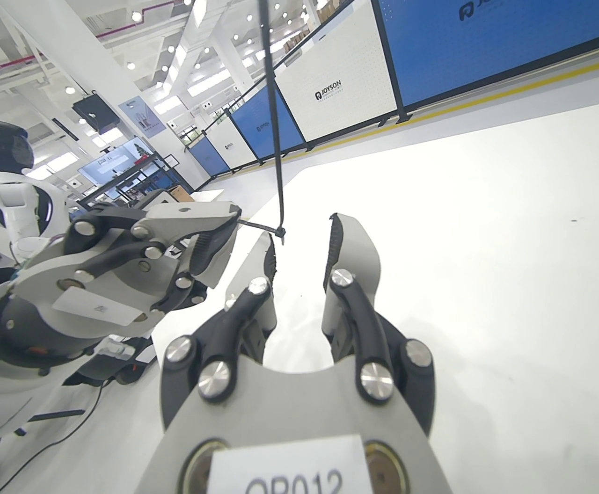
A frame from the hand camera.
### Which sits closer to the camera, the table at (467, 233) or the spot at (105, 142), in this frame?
the table at (467, 233)

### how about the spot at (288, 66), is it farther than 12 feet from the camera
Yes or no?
no

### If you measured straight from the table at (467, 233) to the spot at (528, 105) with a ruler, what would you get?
approximately 6.0 feet

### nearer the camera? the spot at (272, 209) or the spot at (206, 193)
the spot at (272, 209)

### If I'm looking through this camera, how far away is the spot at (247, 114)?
approximately 10.5 feet

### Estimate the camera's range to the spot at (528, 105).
approximately 4.3 feet

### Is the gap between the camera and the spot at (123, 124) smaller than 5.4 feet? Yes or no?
no

